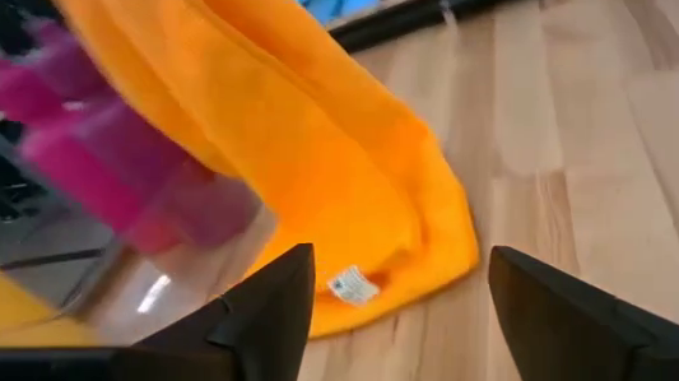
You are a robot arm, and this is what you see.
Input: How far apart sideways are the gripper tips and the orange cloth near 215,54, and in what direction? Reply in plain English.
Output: Measured left/right from the fingertips, the orange cloth near 215,54 sits 9.1 centimetres to the left.
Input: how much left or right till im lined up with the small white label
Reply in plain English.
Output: The lateral move that lines the hand up with the small white label is 2.1 centimetres to the left.
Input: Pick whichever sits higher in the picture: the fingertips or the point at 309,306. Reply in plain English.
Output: The fingertips are higher in the picture.
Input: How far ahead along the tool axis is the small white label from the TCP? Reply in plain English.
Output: The approach-axis offset between the TCP and the small white label is 10.0 centimetres.
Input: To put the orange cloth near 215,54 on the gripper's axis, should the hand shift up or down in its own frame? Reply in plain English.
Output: To aim directly at the orange cloth near 215,54, the end effector must shift, in its own frame, up.
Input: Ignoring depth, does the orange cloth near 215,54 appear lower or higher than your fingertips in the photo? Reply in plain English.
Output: The orange cloth near 215,54 is higher in the photo.
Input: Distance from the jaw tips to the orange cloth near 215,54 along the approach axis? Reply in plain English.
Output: In the gripper's forward direction, the gap from the tips to the orange cloth near 215,54 measures 12.9 centimetres.
